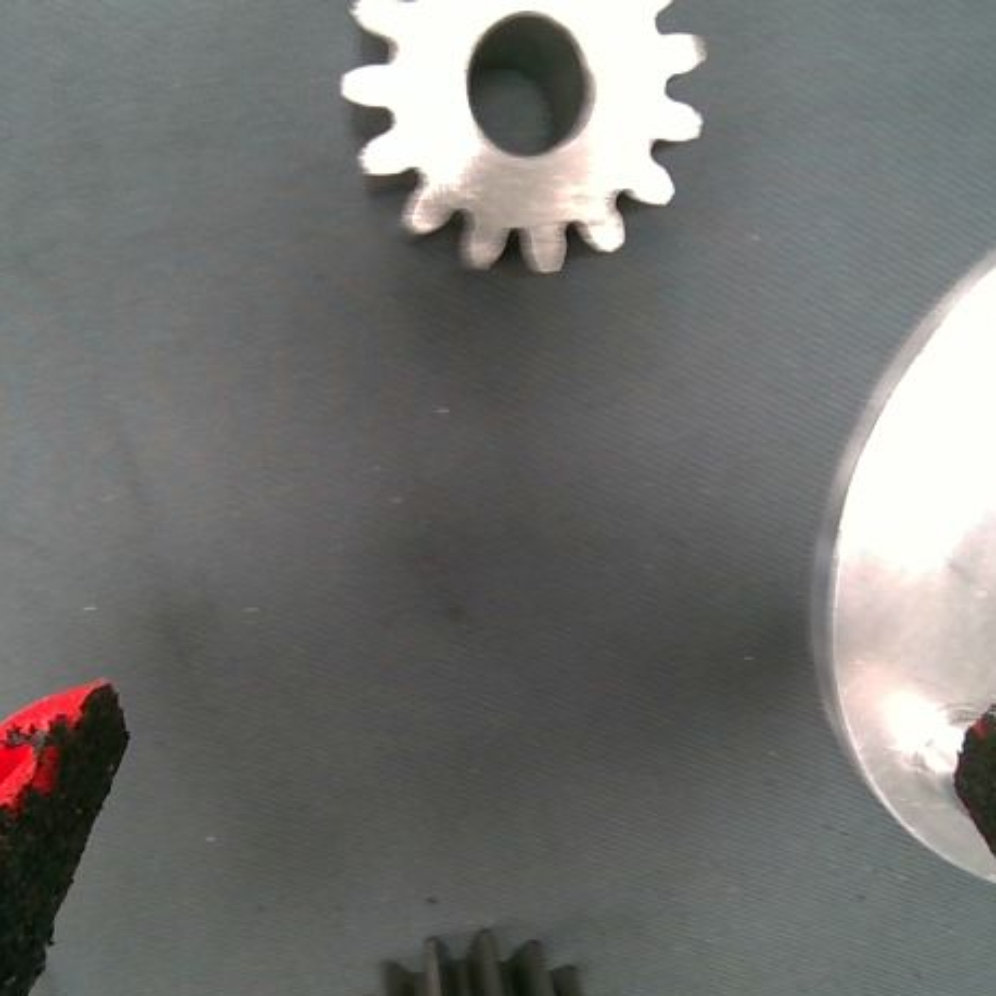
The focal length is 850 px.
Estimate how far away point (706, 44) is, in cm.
12.2
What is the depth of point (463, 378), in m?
0.131
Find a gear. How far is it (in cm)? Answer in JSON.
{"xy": [532, 196], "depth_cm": 10.3}
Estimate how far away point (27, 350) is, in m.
0.123
